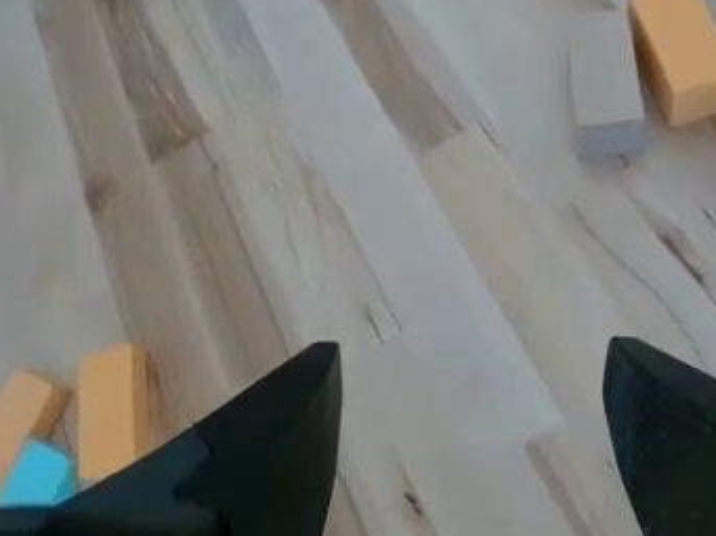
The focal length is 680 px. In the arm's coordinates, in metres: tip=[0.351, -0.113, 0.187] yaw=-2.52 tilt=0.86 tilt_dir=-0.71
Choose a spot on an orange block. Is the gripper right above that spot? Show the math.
Orange block: pixel (687, 62)
Going straight down, the gripper lands at: (554, 506)
Error right in the picture ≈ 0.077 m
Error up in the picture ≈ 0.178 m
Picture right, in the arm's axes = (cos(yaw), sin(yaw)) = (cos(-2.52), sin(-2.52)) = (-0.813, -0.582)
Picture up, in the arm's axes = (-sin(yaw), cos(yaw)) = (0.582, -0.813)
Move = error right · picture right + error up · picture up = 0.077 · (-0.813, -0.582) + 0.178 · (0.582, -0.813) = (0.041, -0.190) m
New position = tip + move = (0.351, -0.113) + (0.041, -0.190) = (0.392, -0.303) m
Length of the move = √(0.041² + (-0.190)²) = 0.194 m
Lined up (within 0.02 m)? 0.194 ≥ 0.02, so no
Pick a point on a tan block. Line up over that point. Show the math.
Tan block: pixel (114, 368)
Going straight down, the gripper lands at: (554, 506)
Error right in the picture ≈ -0.204 m
Error up in the picture ≈ 0.066 m
Picture right, in the arm's axes = (cos(yaw), sin(yaw)) = (cos(-2.52), sin(-2.52)) = (-0.813, -0.582)
Picture up, in the arm's axes = (-sin(yaw), cos(yaw)) = (0.582, -0.813)
Move = error right · picture right + error up · picture up = -0.204 · (-0.813, -0.582) + 0.066 · (0.582, -0.813) = (0.204, 0.065) m
New position = tip + move = (0.351, -0.113) + (0.204, 0.065) = (0.555, -0.048) m
Length of the move = √(0.204² + 0.065²) = 0.214 m
Already lined up (within 0.02 m)? 0.214 ≥ 0.02, so no
